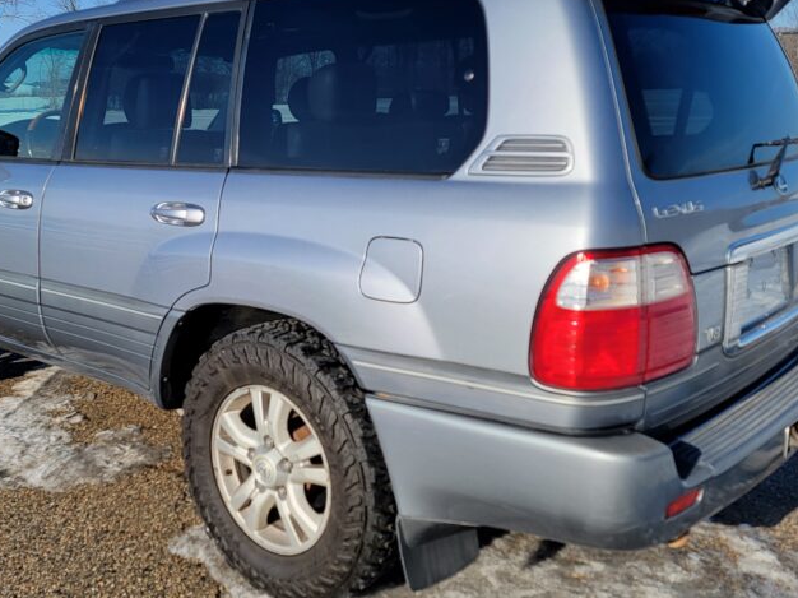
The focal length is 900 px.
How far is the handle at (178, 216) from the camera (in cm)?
269.6
